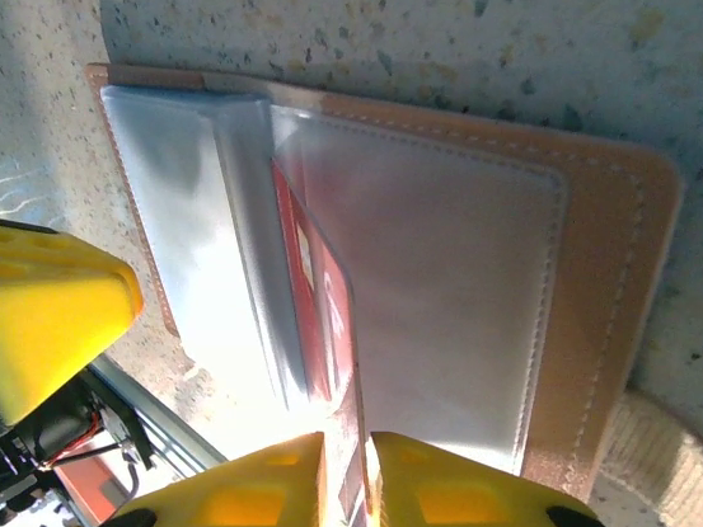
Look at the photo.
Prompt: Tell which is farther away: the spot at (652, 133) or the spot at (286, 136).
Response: spot at (286, 136)

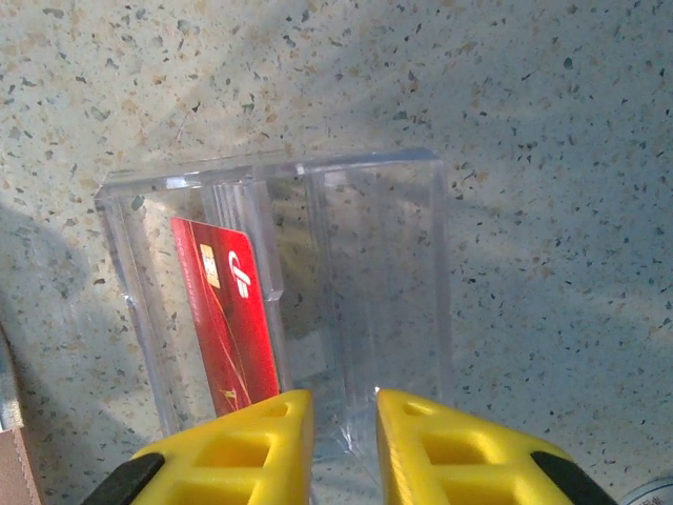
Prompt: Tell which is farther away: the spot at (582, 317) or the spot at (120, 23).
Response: spot at (582, 317)

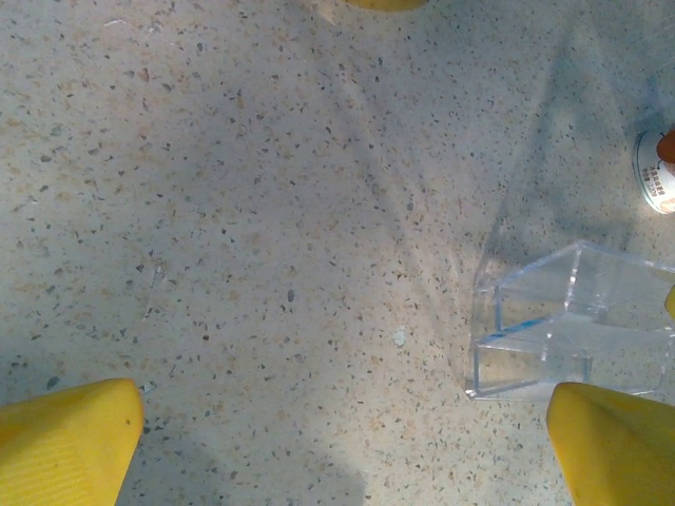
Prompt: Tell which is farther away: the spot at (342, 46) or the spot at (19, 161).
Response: spot at (342, 46)

